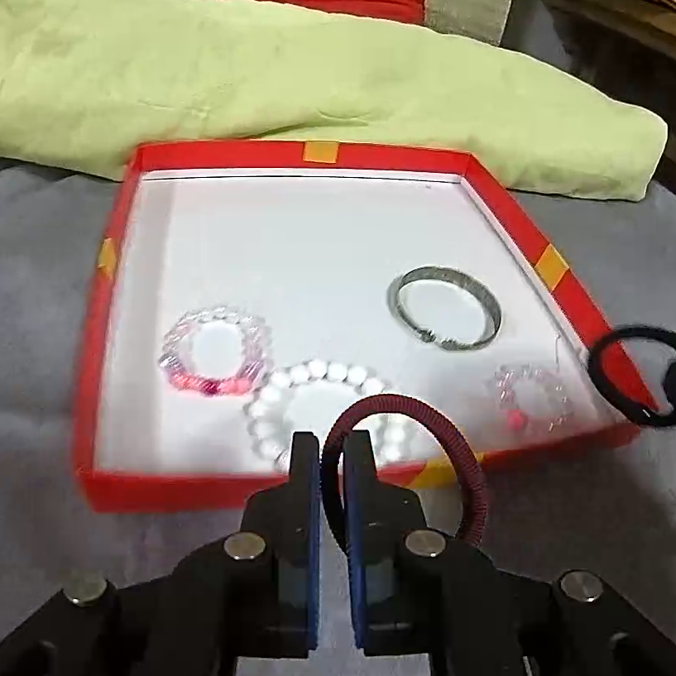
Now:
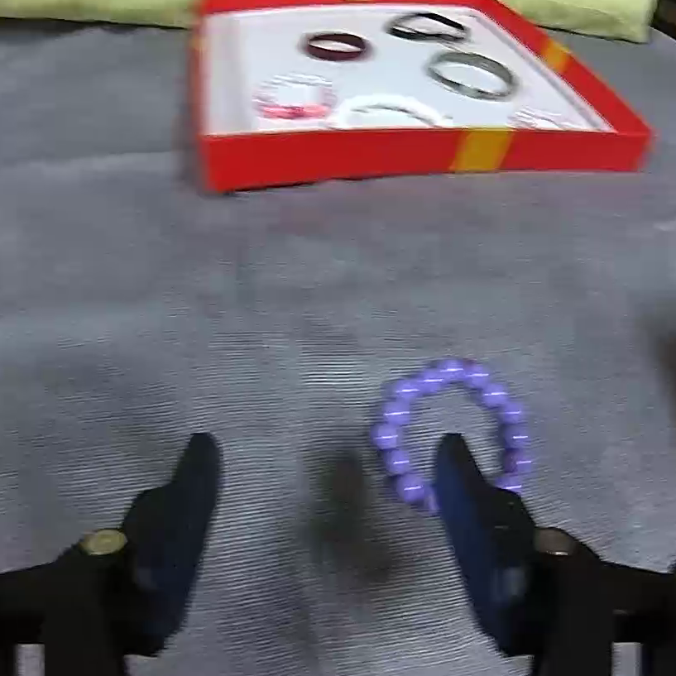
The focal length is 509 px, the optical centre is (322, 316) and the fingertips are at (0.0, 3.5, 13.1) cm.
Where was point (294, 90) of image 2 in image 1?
[217, 334]
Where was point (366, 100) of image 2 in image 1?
[303, 371]
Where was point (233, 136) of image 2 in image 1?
[115, 475]
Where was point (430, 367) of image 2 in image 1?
out of view
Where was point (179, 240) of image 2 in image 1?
[55, 572]
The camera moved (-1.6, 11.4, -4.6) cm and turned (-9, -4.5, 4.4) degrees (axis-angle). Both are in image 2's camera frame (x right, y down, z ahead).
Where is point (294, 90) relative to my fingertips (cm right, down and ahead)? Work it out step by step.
Same point in image 1: (217, 334)
Lens distortion: too large to triangulate
Estimated depth ≈ 29.5 cm
Right of the camera ≈ -1.7 cm
Down from the camera ≈ -14.1 cm
From the fingertips = (right, down, depth) - fingertips = (-1.7, -14.1, 29.5) - (0.0, 3.5, 13.1) = (-1.7, -17.6, 16.4) cm
Between the fingers? no
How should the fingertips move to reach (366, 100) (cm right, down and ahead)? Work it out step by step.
Same point in image 1: (303, 371)
Lens distortion: too large to triangulate
Estimated depth ≈ 27.7 cm
Right of the camera ≈ 2.6 cm
Down from the camera ≈ -12.6 cm
From the fingertips = (right, down, depth) - fingertips = (2.6, -12.6, 27.7) - (0.0, 3.5, 13.1) = (2.6, -16.1, 14.6) cm
Between the fingers? no
